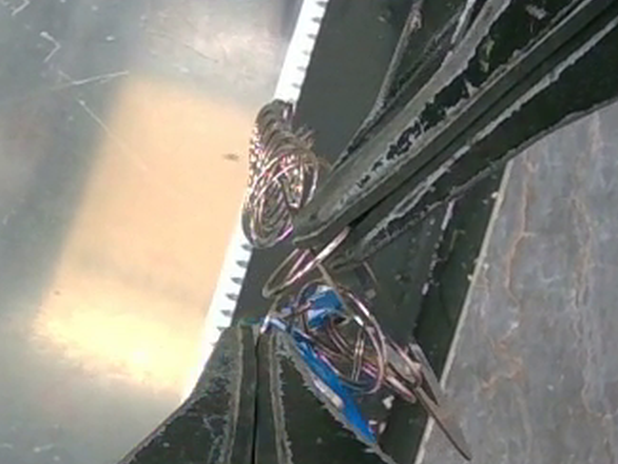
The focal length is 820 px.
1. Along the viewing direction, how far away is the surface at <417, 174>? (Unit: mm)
131 mm.
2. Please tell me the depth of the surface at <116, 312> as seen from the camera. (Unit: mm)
530 mm.
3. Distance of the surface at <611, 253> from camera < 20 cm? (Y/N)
N.
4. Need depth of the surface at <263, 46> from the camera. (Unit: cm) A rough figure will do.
53 cm.
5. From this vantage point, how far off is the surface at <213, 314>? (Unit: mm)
526 mm.
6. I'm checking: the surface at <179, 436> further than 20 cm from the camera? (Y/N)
N.
